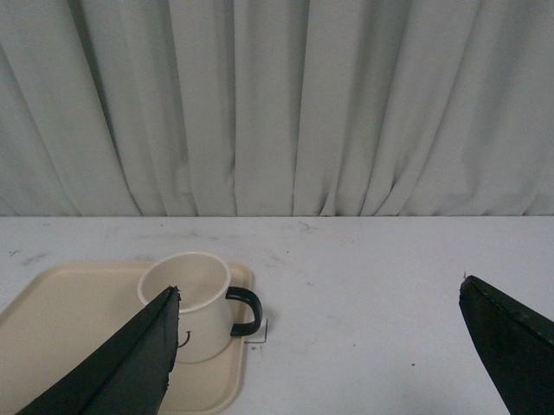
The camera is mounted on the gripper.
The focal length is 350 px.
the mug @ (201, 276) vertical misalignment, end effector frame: Down by 20.6 cm.
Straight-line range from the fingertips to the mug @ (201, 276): 33.6 cm.
